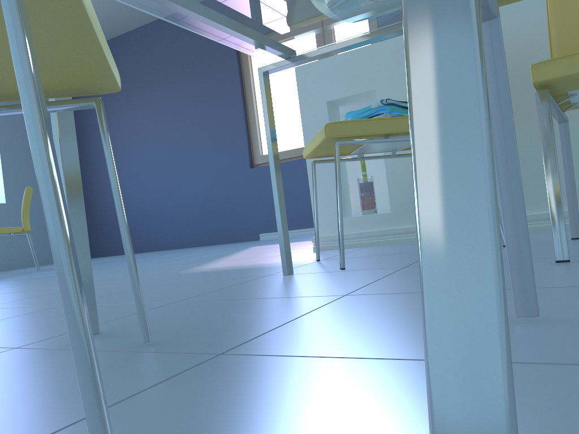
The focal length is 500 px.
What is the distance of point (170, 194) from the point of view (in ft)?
17.9

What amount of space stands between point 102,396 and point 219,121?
4943 mm

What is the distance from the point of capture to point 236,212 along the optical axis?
505 cm

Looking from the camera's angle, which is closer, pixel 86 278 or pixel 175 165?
pixel 86 278

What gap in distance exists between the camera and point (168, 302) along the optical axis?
106 cm

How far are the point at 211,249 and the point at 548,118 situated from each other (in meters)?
3.32

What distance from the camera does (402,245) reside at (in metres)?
1.88

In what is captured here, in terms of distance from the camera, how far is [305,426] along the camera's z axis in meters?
0.34

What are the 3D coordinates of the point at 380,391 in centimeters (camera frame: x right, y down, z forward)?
(7, 13, 38)

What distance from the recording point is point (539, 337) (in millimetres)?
474

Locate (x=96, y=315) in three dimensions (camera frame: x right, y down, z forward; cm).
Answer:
(-30, 16, 79)

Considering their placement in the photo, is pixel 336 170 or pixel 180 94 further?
pixel 180 94

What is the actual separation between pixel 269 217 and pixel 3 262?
285cm

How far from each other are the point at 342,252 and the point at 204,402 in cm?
89

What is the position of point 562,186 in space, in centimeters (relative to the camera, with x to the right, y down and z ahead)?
(92, -10, 169)

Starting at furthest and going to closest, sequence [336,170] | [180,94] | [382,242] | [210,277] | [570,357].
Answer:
[180,94]
[382,242]
[210,277]
[336,170]
[570,357]

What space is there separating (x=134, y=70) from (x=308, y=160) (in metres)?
4.18

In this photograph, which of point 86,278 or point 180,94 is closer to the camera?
point 86,278

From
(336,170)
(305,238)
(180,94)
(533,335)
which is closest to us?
(533,335)

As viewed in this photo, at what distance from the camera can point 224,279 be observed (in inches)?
55.9

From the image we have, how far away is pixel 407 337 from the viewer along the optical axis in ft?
1.75

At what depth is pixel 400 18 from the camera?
1.17 metres

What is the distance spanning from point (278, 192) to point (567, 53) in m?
0.80
